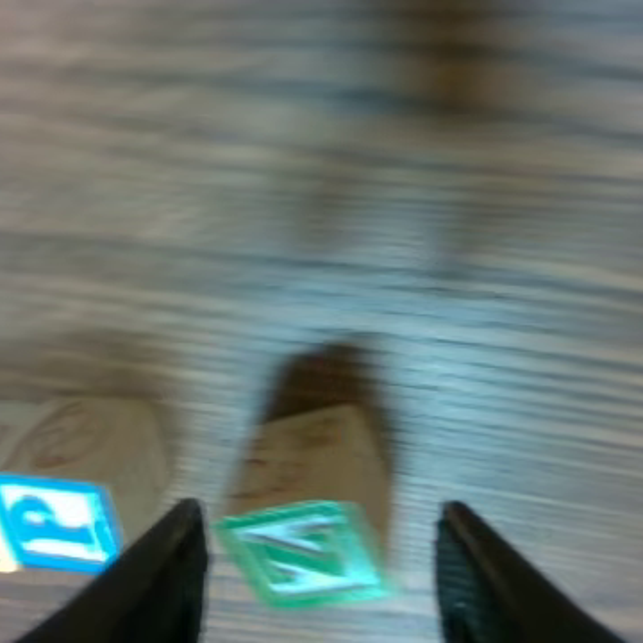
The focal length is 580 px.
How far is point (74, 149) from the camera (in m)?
0.12
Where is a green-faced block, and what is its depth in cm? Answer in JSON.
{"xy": [300, 545], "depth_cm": 11.0}
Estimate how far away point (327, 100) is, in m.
0.10
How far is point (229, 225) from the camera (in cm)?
11.8
